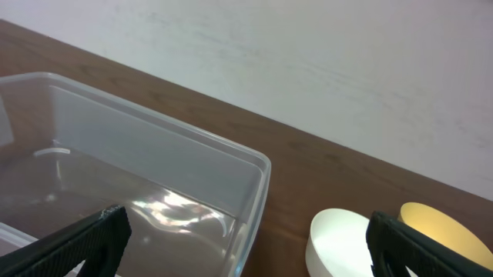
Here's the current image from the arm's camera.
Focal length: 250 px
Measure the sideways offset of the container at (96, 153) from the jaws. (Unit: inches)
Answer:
Left by 8.2 in.
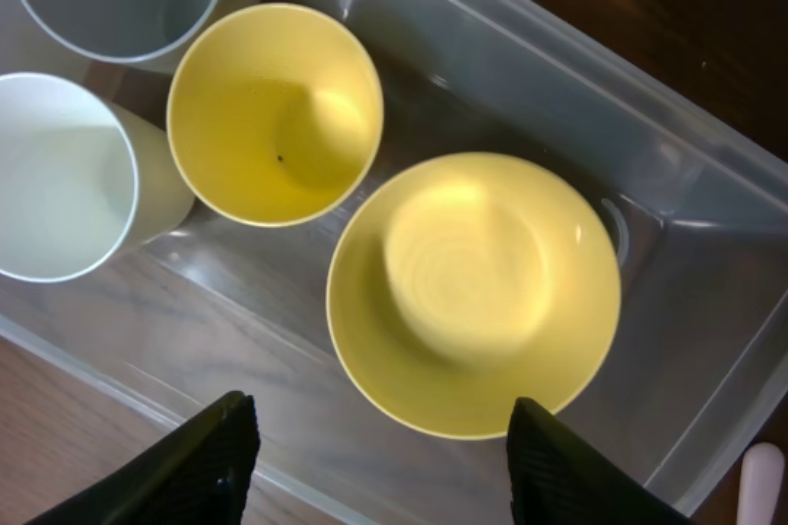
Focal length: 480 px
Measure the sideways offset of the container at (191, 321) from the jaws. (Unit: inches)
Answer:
Left by 4.2 in.
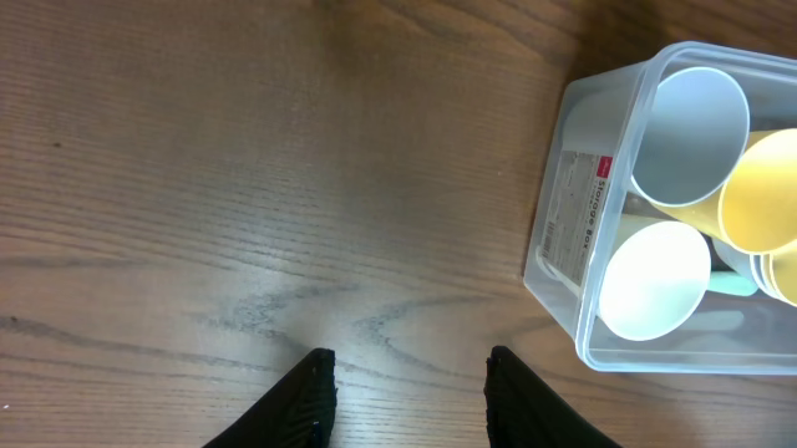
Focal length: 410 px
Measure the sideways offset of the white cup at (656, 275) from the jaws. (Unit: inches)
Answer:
Right by 6.1 in.
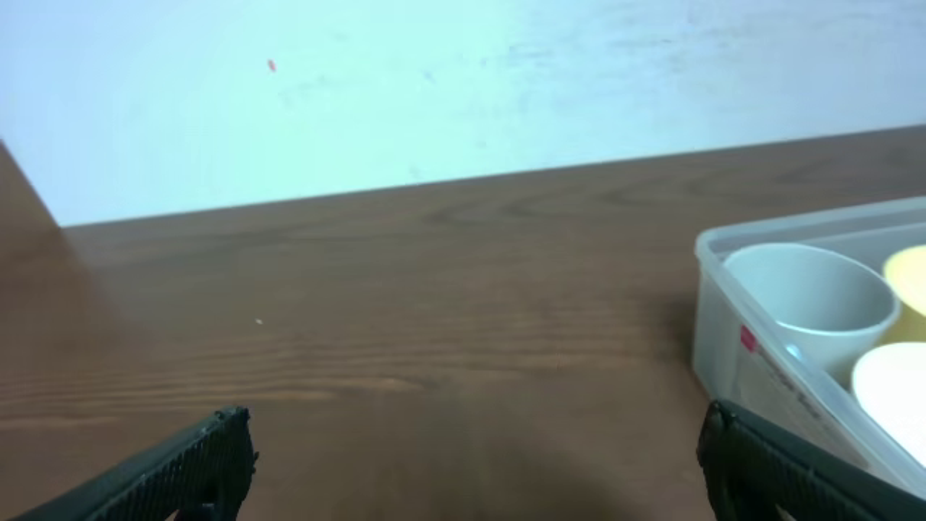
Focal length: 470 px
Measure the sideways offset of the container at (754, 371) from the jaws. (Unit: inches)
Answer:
Right by 5.4 in.
